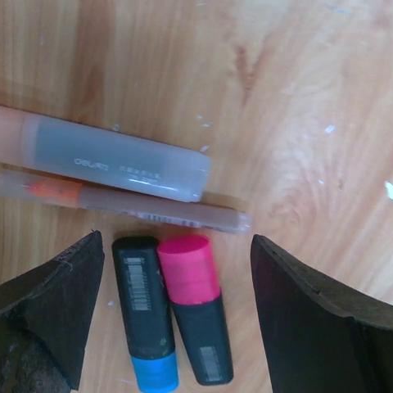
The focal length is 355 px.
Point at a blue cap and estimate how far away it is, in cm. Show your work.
Position in the image: (156, 375)
Opposite edges: (136, 376), (177, 372)
Size in the image = √((177 − 136)² + (376 − 372)²) = 41 px
True size ≈ 2.4 cm
Distance from the camera = focal length × true size ÷ size in the image = 355 × 2.4 ÷ 41 = 20.8 cm
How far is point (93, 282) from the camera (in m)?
0.130
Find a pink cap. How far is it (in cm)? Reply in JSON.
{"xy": [189, 268], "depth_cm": 17.0}
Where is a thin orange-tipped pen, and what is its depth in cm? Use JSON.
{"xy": [122, 200], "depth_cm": 16.3}
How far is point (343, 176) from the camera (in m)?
0.162
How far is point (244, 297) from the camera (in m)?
0.198
